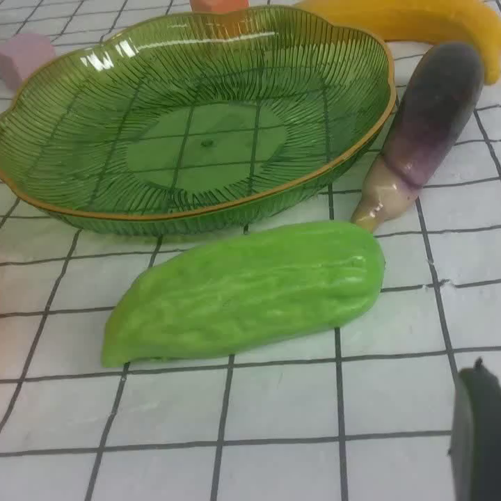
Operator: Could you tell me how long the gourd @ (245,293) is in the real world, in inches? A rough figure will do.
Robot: 5
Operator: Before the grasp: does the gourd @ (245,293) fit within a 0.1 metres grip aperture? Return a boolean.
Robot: true
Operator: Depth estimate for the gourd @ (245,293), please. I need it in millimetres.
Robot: 257
